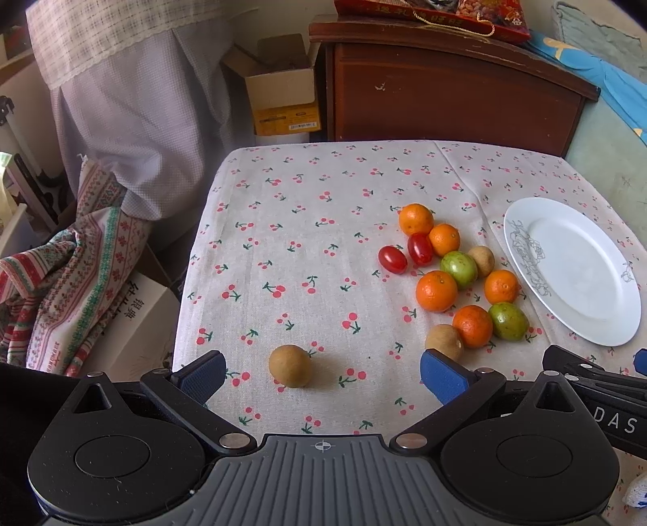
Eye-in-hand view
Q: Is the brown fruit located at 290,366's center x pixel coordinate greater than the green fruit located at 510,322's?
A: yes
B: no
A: B
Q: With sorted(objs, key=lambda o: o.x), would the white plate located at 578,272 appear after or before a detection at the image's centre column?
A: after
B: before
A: A
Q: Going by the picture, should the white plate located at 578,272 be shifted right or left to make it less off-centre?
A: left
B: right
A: A
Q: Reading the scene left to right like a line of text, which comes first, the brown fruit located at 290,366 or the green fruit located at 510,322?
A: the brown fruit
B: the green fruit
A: A
